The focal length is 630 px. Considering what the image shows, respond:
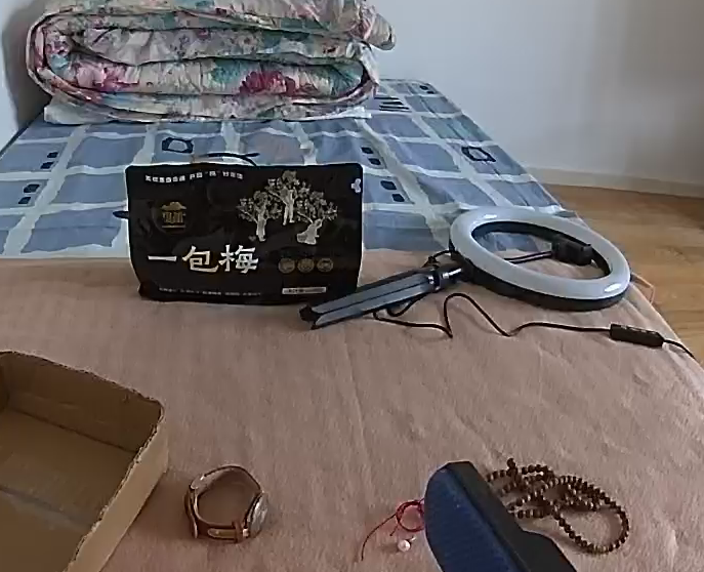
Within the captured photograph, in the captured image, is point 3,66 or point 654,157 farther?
point 654,157

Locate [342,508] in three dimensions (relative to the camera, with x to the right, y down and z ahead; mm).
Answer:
(-1, 162, 446)

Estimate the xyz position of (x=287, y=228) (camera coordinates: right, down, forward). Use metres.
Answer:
(-0.064, -0.058, 0.629)

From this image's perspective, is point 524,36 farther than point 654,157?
No

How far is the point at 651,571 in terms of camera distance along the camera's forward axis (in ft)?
1.363

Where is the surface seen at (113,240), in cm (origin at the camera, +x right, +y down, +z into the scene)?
(-30.0, -5.9, 75.9)

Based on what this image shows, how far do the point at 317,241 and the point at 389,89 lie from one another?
3.566 feet

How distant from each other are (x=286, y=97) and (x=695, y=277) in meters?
1.209

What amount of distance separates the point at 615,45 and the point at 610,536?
1.801 metres

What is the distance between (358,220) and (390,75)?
4.088ft

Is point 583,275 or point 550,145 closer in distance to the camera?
point 583,275

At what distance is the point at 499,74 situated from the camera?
71.43 inches

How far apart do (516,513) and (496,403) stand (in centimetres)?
13.8

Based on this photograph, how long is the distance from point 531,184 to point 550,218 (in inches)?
8.45

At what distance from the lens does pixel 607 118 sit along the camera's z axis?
1.945 m

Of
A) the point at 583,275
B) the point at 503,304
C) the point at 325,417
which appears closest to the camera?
the point at 325,417

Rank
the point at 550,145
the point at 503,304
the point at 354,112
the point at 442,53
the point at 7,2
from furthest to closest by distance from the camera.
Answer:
1. the point at 550,145
2. the point at 442,53
3. the point at 354,112
4. the point at 7,2
5. the point at 503,304

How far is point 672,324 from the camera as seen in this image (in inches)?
53.90

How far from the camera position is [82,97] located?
1.140 m

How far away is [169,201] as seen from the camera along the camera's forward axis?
0.602m

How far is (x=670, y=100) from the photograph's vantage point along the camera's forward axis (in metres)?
1.947

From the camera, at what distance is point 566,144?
1.969m

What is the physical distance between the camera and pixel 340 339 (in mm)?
629
